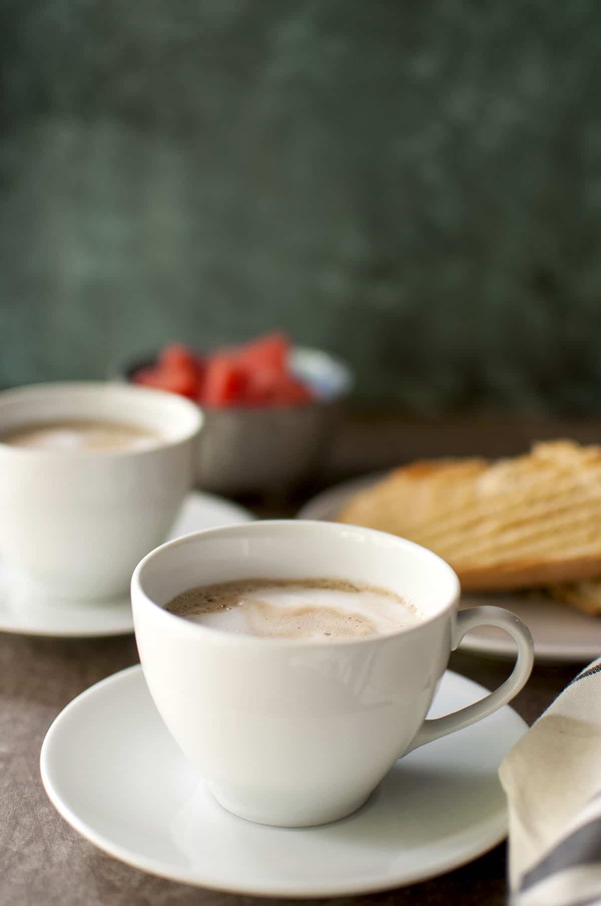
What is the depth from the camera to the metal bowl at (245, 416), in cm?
91.5
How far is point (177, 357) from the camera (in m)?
0.98
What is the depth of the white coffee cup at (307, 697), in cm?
60.3
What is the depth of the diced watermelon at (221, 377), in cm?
92.6
